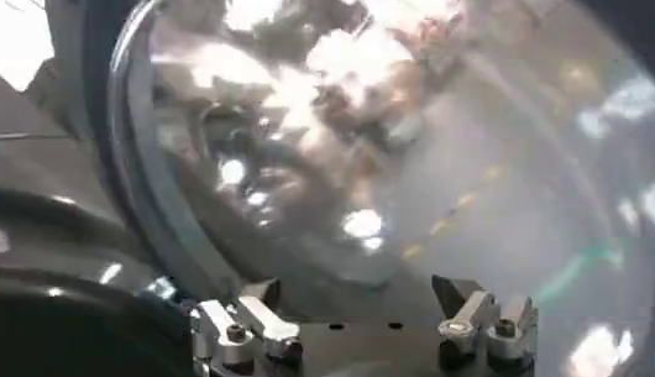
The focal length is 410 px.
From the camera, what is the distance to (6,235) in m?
0.37

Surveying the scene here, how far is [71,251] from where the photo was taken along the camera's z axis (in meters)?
0.40

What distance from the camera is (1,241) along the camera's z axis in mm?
364

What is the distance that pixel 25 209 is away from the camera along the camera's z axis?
38.2cm

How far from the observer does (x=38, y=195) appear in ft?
1.29

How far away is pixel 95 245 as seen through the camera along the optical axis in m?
0.42

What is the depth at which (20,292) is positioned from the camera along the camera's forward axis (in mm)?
357

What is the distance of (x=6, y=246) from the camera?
36.6 centimetres
